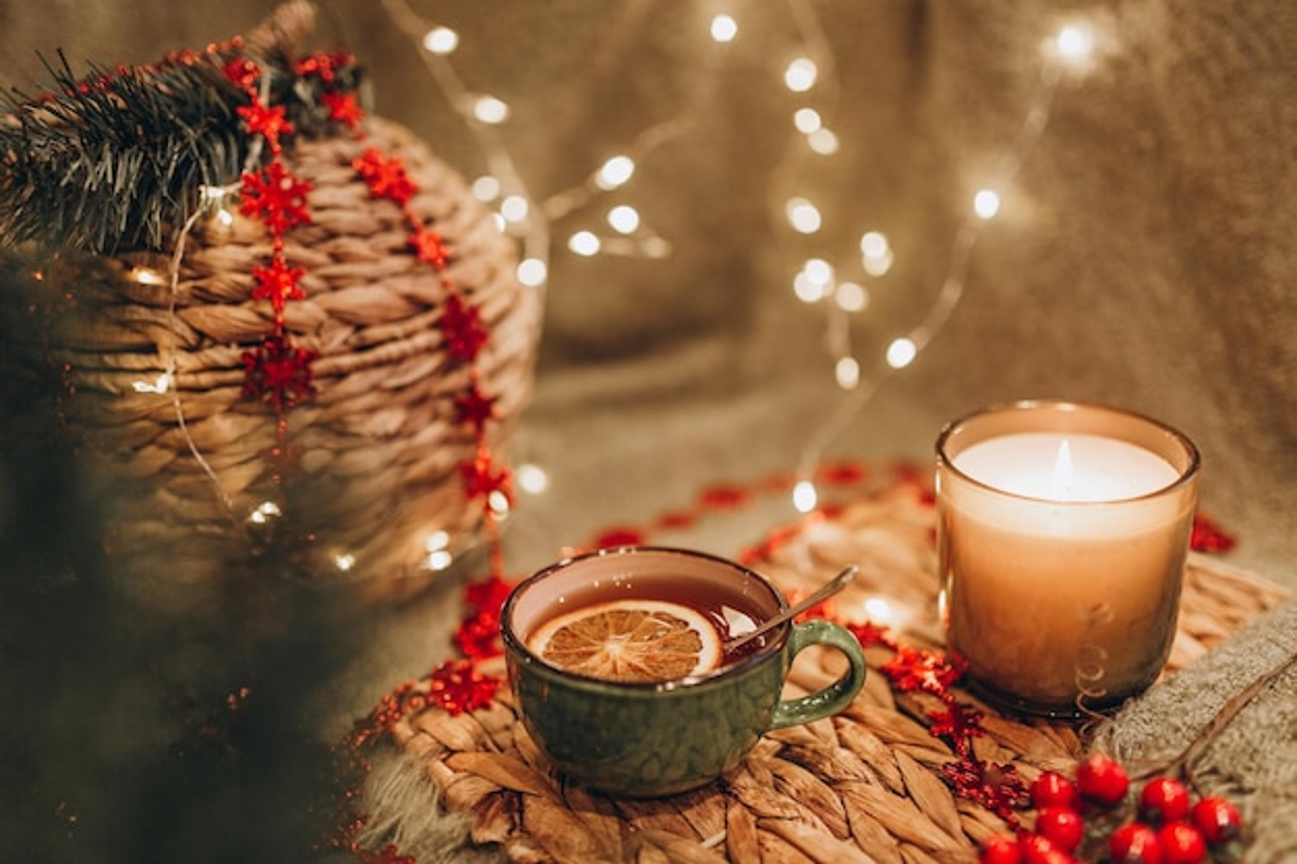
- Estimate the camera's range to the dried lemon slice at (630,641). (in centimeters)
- The camera is 63.3 cm from the dried lemon slice at (630,641).
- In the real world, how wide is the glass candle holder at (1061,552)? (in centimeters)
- Around 8.4 cm across.
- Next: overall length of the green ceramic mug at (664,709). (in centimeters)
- Somewhere around 11.3 cm.
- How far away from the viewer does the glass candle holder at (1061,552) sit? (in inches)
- The glass candle holder at (1061,552) sits about 25.0 in away.
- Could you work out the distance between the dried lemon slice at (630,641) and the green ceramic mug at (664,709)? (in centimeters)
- roughly 4.8 cm
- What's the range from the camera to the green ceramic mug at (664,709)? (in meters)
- Approximately 0.590 m.
